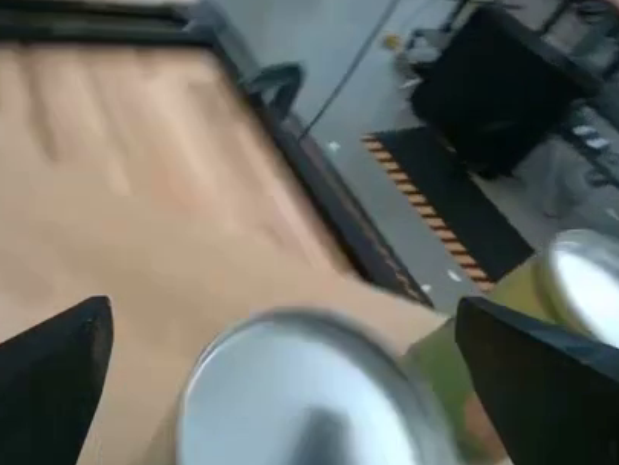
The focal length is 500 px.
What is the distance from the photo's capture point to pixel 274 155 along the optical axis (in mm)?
566

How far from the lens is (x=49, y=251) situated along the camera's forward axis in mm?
212

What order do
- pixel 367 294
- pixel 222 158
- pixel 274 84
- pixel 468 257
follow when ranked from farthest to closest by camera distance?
1. pixel 468 257
2. pixel 274 84
3. pixel 222 158
4. pixel 367 294

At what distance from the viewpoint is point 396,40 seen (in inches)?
124.15

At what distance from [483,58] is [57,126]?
2236mm

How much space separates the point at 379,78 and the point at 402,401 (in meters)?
2.772

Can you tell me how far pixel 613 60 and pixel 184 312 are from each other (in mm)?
3066

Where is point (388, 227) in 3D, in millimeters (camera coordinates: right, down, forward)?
(299, -21, 1973)

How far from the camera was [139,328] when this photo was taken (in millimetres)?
213

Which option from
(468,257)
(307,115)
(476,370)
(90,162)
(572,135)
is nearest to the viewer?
(476,370)

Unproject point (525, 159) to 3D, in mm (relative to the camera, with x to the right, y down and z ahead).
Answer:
(1087, -372, 2679)

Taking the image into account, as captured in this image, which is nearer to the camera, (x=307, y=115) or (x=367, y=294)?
(x=367, y=294)

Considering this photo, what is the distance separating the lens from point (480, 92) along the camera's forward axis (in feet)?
7.776

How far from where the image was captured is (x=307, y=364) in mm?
139

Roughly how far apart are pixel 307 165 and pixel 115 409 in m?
0.402

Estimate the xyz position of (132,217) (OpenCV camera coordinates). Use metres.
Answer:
(-0.090, -0.007, 0.243)

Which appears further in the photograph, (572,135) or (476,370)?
(572,135)

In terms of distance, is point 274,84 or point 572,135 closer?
point 274,84

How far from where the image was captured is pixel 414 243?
77.75 inches

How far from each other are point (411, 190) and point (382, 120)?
0.478m

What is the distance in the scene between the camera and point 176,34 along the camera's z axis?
603 millimetres

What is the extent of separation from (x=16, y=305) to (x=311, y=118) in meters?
2.098

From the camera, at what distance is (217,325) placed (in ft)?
0.761
